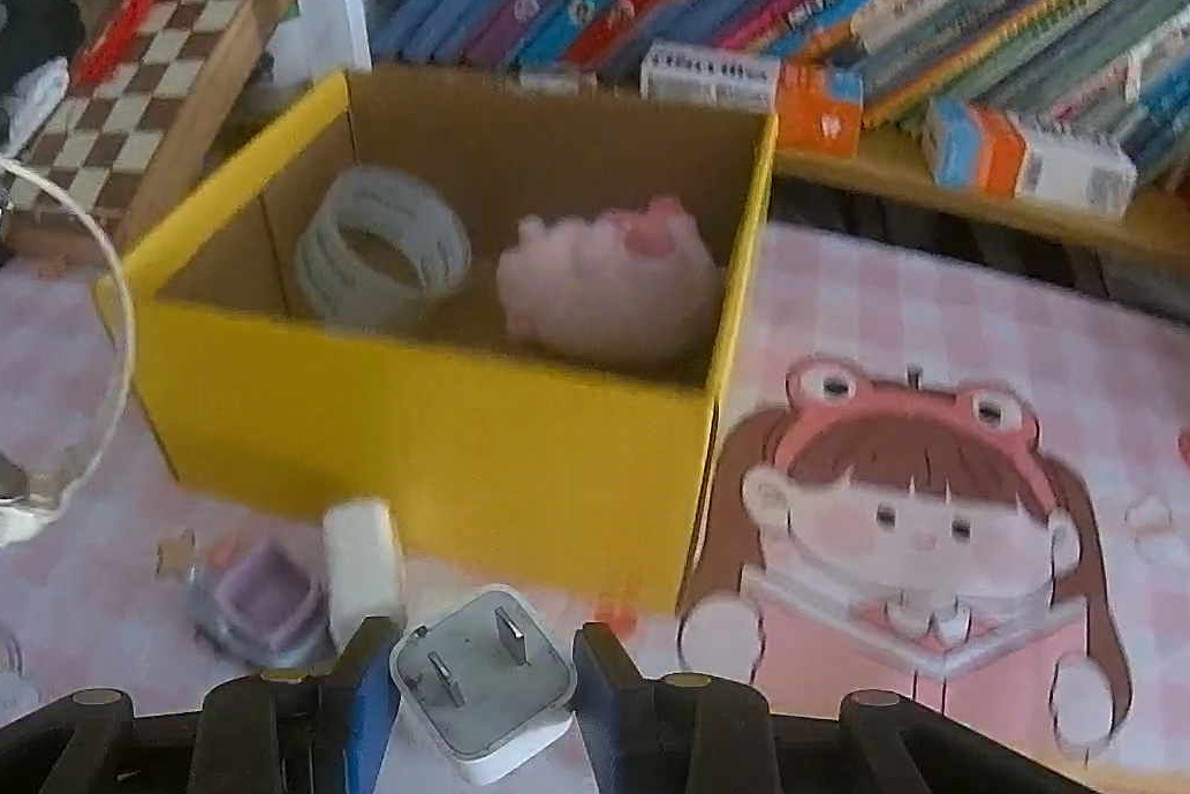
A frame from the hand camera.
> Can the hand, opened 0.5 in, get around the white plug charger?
No
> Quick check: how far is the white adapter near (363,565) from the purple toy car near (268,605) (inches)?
About 1.6 in, straight-line.
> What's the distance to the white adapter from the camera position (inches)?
Roughly 12.0 in from the viewpoint.
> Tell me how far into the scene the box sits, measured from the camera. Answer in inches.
The camera is 11.2 in from the box.
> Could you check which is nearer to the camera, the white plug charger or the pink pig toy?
Looks like the white plug charger.
